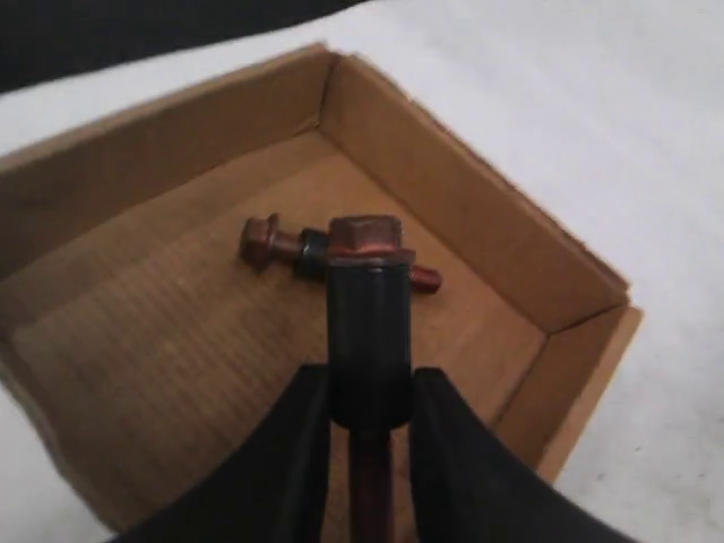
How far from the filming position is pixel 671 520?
197 millimetres

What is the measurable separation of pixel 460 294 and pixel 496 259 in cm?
2.0

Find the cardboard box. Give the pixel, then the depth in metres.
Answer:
[475,192], 0.218 metres

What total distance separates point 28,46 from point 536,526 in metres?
0.243

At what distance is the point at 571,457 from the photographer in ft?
0.649

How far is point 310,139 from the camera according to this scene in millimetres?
239

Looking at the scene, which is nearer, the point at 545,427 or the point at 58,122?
the point at 545,427

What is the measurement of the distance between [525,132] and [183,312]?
206 mm

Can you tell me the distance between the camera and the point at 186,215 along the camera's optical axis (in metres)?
0.198

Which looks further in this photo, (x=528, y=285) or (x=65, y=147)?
(x=528, y=285)

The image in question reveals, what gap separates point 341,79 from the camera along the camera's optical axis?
0.757 ft

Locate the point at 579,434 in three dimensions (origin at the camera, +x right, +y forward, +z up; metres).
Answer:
(0.060, 0.157, -0.052)

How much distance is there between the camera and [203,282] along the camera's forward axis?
18.6 cm

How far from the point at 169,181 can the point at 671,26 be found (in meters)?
0.434

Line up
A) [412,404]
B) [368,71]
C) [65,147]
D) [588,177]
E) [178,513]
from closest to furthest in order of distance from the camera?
[178,513], [412,404], [65,147], [368,71], [588,177]

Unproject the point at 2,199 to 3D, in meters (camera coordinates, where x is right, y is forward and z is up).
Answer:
(-0.093, 0.145, 0.012)

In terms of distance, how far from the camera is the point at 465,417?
0.092m

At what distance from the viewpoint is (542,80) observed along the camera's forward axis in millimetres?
337
